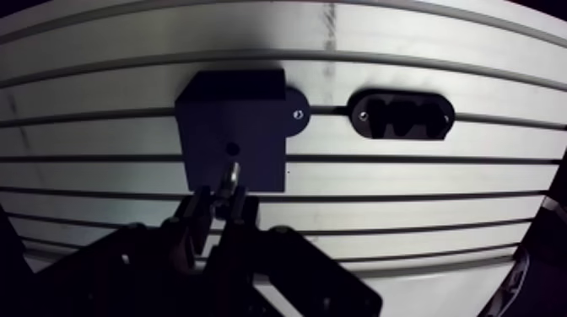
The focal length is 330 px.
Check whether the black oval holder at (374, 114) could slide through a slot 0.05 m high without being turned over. Yes
